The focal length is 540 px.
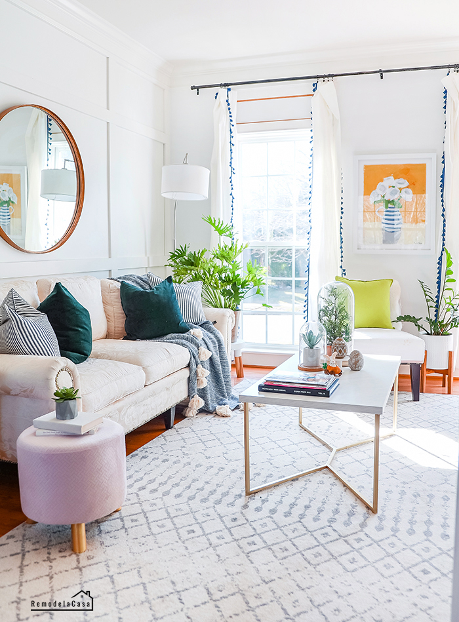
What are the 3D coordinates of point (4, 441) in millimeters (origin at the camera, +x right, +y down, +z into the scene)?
(-1042, 604, 2477)

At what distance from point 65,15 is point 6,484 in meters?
3.06

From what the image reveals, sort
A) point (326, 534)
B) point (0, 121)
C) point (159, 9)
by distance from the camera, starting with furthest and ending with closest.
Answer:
point (159, 9) → point (0, 121) → point (326, 534)

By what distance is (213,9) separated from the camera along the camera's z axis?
12.5ft

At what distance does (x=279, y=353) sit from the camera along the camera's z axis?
5.11 metres

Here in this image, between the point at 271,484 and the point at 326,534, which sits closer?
the point at 326,534

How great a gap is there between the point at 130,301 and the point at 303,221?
2.12m

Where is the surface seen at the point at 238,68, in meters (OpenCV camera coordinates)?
(0.08, -2.27, 5.00)

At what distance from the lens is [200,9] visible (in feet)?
12.5

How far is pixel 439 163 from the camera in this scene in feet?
15.0

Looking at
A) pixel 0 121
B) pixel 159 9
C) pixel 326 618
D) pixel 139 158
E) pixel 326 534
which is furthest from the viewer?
pixel 139 158

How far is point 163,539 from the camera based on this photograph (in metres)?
2.10

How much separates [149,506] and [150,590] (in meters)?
0.59

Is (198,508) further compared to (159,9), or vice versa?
(159,9)

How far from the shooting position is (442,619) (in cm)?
163

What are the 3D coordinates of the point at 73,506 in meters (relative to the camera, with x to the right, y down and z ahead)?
(-0.58, 0.73, 1.98)

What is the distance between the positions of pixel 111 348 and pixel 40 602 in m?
1.75

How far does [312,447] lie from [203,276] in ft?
6.80

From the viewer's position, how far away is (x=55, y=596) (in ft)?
5.75

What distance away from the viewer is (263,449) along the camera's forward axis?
3.02 meters

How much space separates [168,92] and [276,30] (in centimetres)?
140

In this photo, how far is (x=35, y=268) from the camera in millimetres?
3529
